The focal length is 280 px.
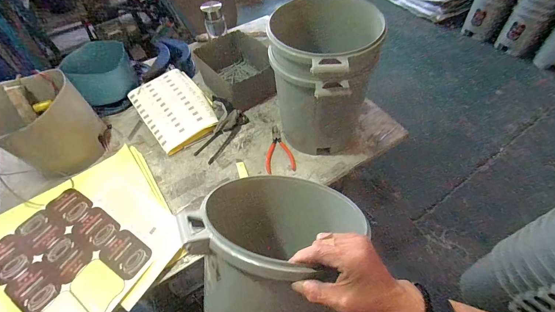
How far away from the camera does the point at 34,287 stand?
0.594 m

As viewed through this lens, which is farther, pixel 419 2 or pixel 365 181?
pixel 419 2

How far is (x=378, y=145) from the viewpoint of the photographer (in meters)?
0.764

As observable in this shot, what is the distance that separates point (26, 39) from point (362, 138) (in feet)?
6.997

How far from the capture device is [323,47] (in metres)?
0.710

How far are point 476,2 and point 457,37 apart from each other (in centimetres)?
26.9

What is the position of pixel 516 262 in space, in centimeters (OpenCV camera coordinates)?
(67.1, 30.0, 79.3)

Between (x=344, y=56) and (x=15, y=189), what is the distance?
86.5 centimetres

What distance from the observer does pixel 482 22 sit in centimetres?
192.1

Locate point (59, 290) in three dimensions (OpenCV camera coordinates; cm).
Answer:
(-45.1, 27.8, 59.3)

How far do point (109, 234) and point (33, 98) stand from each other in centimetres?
49.3

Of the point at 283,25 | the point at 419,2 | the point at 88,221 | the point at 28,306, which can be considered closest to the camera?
the point at 28,306

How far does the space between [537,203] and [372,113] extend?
32.06 inches

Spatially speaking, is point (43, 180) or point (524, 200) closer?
point (43, 180)

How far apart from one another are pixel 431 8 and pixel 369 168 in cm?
166.4

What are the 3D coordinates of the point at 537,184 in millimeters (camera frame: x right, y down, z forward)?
(962, 103, 1040)

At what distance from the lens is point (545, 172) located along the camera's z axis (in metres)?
1.007

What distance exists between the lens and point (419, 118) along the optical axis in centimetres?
242.2

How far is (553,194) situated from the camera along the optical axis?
1.000m

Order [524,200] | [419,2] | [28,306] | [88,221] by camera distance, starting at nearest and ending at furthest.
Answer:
[28,306]
[88,221]
[524,200]
[419,2]

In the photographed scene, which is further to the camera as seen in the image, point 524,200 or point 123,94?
point 524,200

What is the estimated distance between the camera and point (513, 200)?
3.992 feet

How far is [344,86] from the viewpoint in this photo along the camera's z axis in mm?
536
